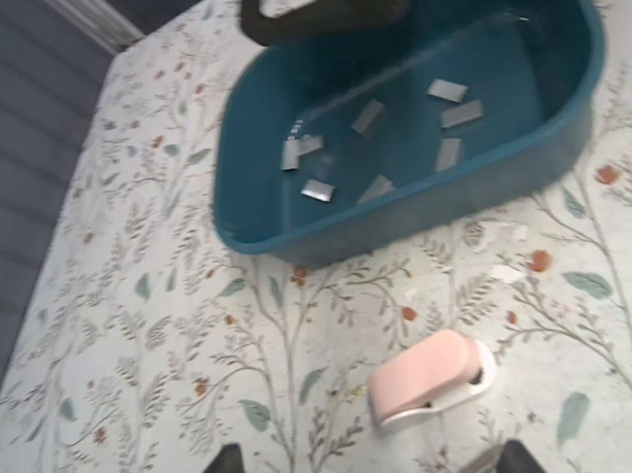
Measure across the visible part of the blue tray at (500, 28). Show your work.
Physical size ≈ 24.2 cm
Edges: (213, 207), (594, 9)
Apparent size = sqrt((594 - 213)^2 + (207 - 9)^2) = 429 px
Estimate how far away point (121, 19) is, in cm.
71.3
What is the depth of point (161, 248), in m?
0.418
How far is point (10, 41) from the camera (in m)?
0.589
